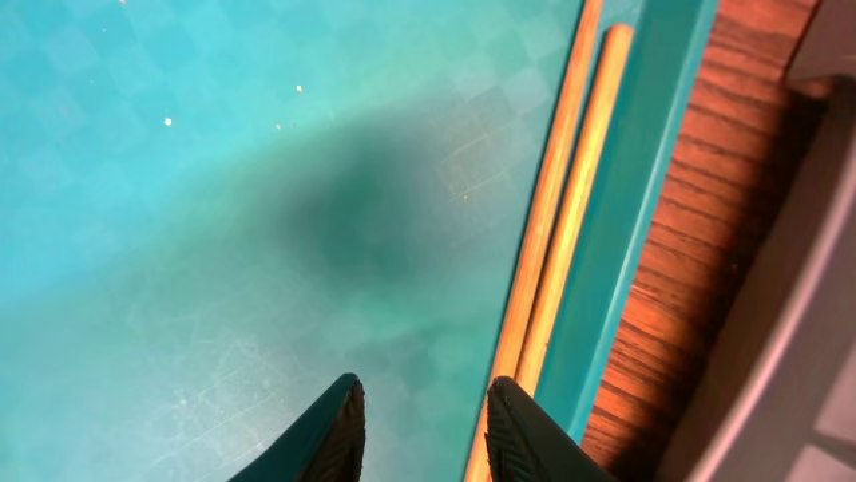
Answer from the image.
(1) Does hugging the right side of the frame give more or less clearance from the teal tray near 257,248 than hugging the left side?
Solution: More
(2) Seen from the wrist camera, should the robot steer its gripper right or left to approach the thin wooden chopstick near 554,166?
Solution: Right
